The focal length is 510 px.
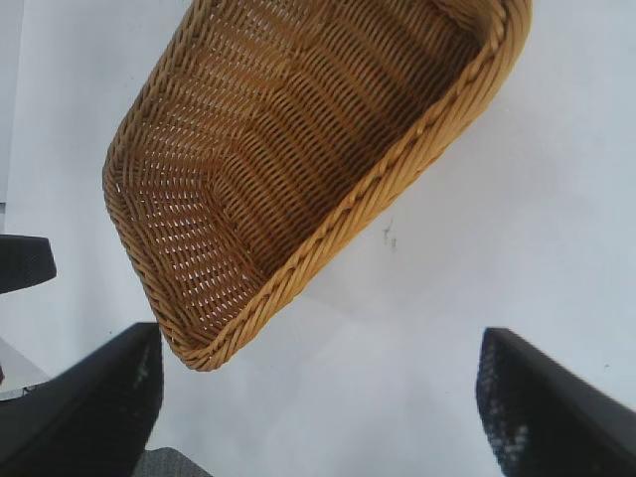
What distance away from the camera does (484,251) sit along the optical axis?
28.4 centimetres

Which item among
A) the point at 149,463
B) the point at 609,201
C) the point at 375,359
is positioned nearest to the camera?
the point at 609,201

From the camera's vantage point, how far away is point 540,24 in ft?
0.897

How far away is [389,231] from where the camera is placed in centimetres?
31.8

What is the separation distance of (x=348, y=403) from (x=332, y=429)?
0.073 feet

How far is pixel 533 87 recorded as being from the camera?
27.3 cm

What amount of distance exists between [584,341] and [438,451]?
0.104 meters

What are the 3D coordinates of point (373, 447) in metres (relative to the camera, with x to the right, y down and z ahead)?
(0.032, 0.137, 0.319)

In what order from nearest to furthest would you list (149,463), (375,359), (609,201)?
(609,201) → (375,359) → (149,463)

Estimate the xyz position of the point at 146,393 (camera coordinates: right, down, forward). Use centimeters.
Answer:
(-3.8, 3.6, 11.1)

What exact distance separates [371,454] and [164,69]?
0.270 m

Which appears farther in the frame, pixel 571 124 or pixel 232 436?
pixel 232 436

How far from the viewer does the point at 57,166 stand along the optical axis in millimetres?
539

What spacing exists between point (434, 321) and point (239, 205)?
0.548 feet

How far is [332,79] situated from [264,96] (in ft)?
0.175

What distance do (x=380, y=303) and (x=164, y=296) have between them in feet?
0.444

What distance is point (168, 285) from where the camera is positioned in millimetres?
329

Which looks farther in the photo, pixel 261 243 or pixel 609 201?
pixel 261 243

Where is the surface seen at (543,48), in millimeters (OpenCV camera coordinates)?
(117, -95, 272)

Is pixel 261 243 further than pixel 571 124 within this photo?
Yes

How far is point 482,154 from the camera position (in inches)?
11.18

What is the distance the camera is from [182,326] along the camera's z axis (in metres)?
0.317

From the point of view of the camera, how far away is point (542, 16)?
273 millimetres
